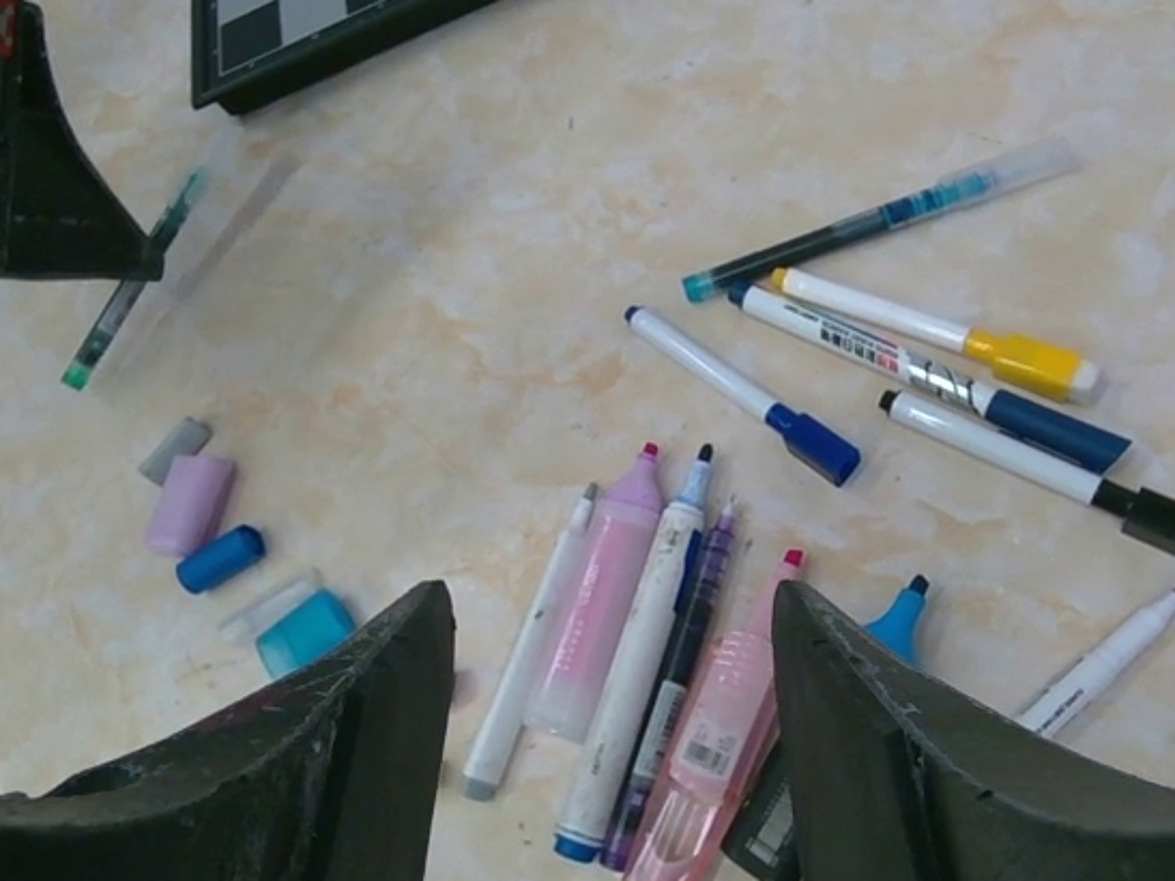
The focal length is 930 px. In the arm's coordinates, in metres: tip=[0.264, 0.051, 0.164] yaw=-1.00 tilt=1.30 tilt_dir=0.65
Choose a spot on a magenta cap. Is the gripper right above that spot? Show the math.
Magenta cap: pixel (192, 503)
Where the gripper would land: (753, 735)
Gap right in the picture ≈ -0.217 m
Gap up in the picture ≈ 0.097 m
Picture right, in the arm's axes = (cos(yaw), sin(yaw)) = (cos(-1.00), sin(-1.00)) = (0.540, -0.841)
Picture up, in the arm's axes = (-sin(yaw), cos(yaw)) = (0.841, 0.540)
Move = gap right × picture right + gap up × picture up = -0.217 × (0.540, -0.841) + 0.097 × (0.841, 0.540) = (-0.036, 0.235) m
Goal = tip + move = (0.264, 0.051) + (-0.036, 0.235) = (0.228, 0.286) m
Length of the move = √((-0.036)² + 0.235²) = 0.238 m
Lined up (within 0.02 m)? 0.238 ≥ 0.02, so no
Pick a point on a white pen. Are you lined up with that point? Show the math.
White pen: pixel (488, 755)
Where the gripper would land: (753, 735)
Gap right in the picture ≈ -0.087 m
Gap up in the picture ≈ -0.001 m
Picture right, in the arm's axes = (cos(yaw), sin(yaw)) = (cos(-1.00), sin(-1.00)) = (0.540, -0.841)
Picture up, in the arm's axes = (-sin(yaw), cos(yaw)) = (0.841, 0.540)
Move = gap right × picture right + gap up × picture up = -0.087 × (0.540, -0.841) + (-0.001) × (0.841, 0.540) = (-0.048, 0.073) m
Goal = tip + move = (0.264, 0.051) + (-0.048, 0.073) = (0.216, 0.124) m
Length of the move = √((-0.048)² + 0.073²) = 0.087 m
Lined up (within 0.02 m)? 0.087 ≥ 0.02, so no
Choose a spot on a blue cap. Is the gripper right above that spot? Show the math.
Blue cap: pixel (817, 448)
Where the gripper would land: (753, 735)
Gap right in the picture ≈ 0.025 m
Gap up in the picture ≈ 0.089 m
Picture right, in the arm's axes = (cos(yaw), sin(yaw)) = (cos(-1.00), sin(-1.00)) = (0.540, -0.841)
Picture up, in the arm's axes = (-sin(yaw), cos(yaw)) = (0.841, 0.540)
Move = gap right × picture right + gap up × picture up = 0.025 × (0.540, -0.841) + 0.089 × (0.841, 0.540) = (0.088, 0.027) m
Goal = tip + move = (0.264, 0.051) + (0.088, 0.027) = (0.352, 0.078) m
Length of the move = √(0.088² + 0.027²) = 0.092 m
Lined up (within 0.02 m)? 0.092 ≥ 0.02, so no
